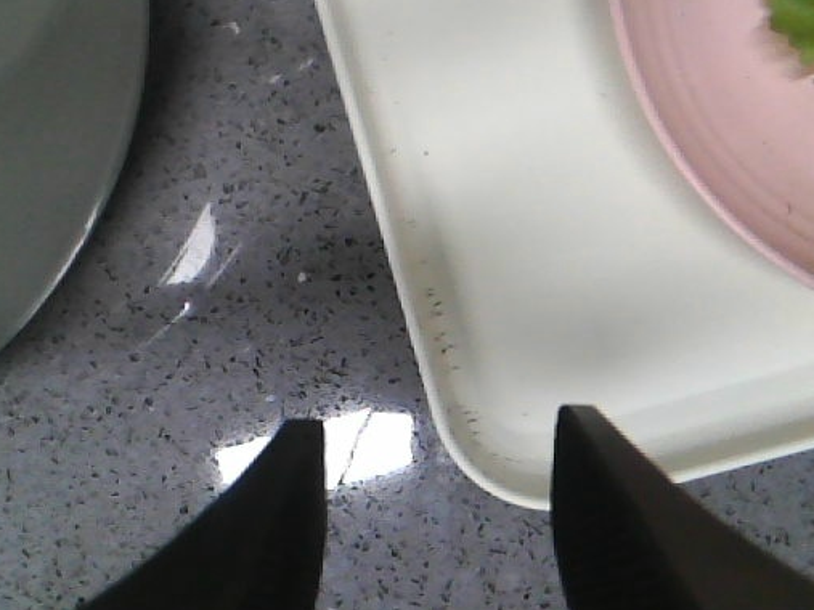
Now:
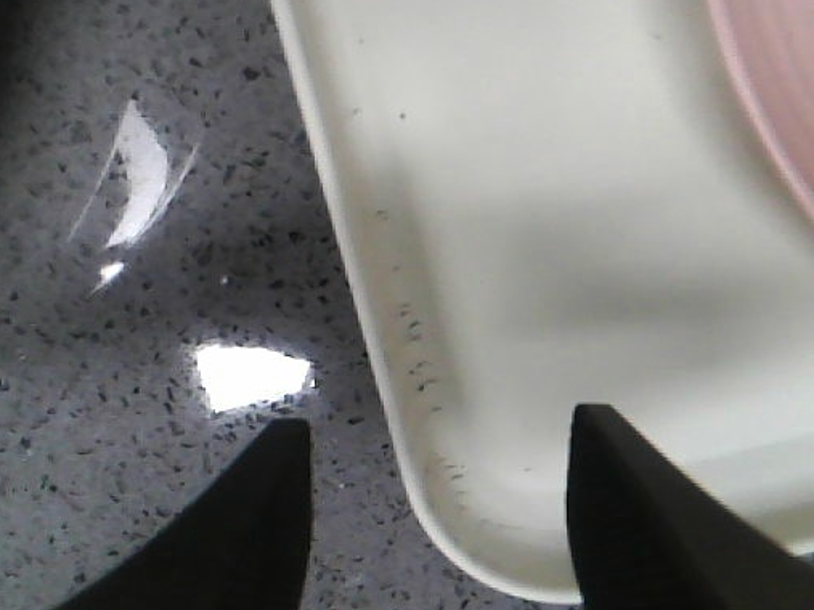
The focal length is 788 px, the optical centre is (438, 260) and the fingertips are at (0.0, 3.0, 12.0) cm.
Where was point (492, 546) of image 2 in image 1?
[499, 470]
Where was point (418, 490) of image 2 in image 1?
[443, 424]
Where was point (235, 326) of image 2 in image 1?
[306, 309]
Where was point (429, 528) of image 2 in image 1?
[452, 452]
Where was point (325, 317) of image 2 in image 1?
[372, 301]
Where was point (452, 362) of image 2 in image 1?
[466, 333]
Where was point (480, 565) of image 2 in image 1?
[490, 481]
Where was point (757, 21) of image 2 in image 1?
[668, 77]
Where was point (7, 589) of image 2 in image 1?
[126, 520]
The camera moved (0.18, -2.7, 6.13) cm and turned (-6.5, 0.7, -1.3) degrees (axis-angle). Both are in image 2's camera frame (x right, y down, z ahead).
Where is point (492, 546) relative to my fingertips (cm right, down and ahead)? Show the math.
Same point in image 1: (499, 470)
Lens distortion: small
Without the rotation = (499, 470) rotated by (6.5, -0.7, 1.3) degrees = (484, 378)
Shift in y = 378 − 546 = -168 px
Pixels from centre = 378 − 260 = 118 px
Depth = (focal length × move down − pixels from centre × move ahead) ÷ shift = (788 × (-2.7) − 118 × 6.13) ÷ (-168) = (-2127.6 − 723.34) ÷ (-168) = -2850.94 ÷ (-168) = 17.0 cm
Right of the camera = (x − centre x) × depth ÷ focal length = (492 − 438) × 17.0 ÷ 788 = 1.2 cm
Down from the camera = (y − centre y) × depth ÷ focal length = (546 − 260) × 17.0 ÷ 788 = 6.2 cm
From the fingertips = (right, down, depth) − fingertips = (1.2, 6.2, 17.0) − (0.0, 3.0, 12.0) = (1.2, 3.2, 5.0) cm
Between the fingers? no
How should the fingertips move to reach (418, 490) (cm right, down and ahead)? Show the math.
Same point in image 1: (443, 424)
Lens distortion: small
Without the rotation = (443, 424) rotated by (6.5, -0.7, 1.3) degrees = (431, 332)
Shift in y = 332 − 490 = -158 px
Pixels from centre = 332 − 260 = 72 px
Depth = (focal length × move down − pixels from centre × move ahead) ÷ shift = (788 × (-2.7) − 72 × 6.13) ÷ (-158) = (-2127.6 − 441.36) ÷ (-158) = -2568.96 ÷ (-158) = 16.3 cm
Right of the camera = (x − centre x) × depth ÷ focal length = (418 − 438) × 16.3 ÷ 788 = -0.4 cm
Down from the camera = (y − centre y) × depth ÷ focal length = (490 − 260) × 16.3 ÷ 788 = 4.8 cm
From the fingertips = (right, down, depth) − fingertips = (-0.4, 4.8, 16.3) − (0.0, 3.0, 12.0) = (-0.4, 1.8, 4.3) cm
Between the fingers? no
